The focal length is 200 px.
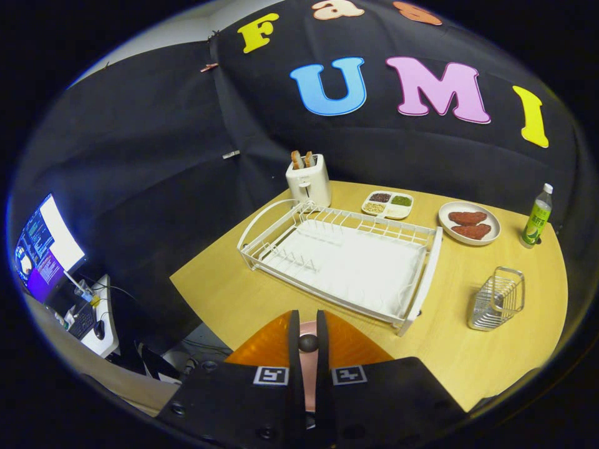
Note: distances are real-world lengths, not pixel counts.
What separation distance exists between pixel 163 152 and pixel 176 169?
0.383ft

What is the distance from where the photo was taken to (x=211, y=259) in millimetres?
554

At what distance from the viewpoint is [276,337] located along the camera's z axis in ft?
0.321

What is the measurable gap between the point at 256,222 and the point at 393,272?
47.5cm

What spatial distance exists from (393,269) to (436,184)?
1.660 ft

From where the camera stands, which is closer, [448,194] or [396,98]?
[396,98]

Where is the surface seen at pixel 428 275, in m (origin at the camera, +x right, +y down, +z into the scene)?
(0.180, 0.081, 0.236)

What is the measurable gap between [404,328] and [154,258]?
98.0 cm

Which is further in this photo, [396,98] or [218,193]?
[218,193]

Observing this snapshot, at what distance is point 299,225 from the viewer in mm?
596

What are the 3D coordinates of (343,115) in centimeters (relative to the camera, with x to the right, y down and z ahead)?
(16.2, -48.6, 67.4)

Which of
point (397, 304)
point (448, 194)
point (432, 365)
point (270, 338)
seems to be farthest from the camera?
point (448, 194)

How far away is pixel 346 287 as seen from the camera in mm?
374

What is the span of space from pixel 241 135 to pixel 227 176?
259 mm

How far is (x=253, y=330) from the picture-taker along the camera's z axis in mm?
330

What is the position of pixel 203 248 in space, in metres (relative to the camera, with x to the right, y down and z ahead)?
(-0.486, 0.134, 0.949)

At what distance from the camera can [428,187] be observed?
0.666 m

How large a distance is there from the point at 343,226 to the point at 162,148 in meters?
0.842

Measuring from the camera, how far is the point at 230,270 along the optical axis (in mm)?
495

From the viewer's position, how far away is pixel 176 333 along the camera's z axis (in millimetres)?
850

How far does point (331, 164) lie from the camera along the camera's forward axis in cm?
85.7

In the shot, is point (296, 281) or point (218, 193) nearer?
point (296, 281)

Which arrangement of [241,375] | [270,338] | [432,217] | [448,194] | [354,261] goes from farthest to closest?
[448,194] > [432,217] > [354,261] > [270,338] > [241,375]
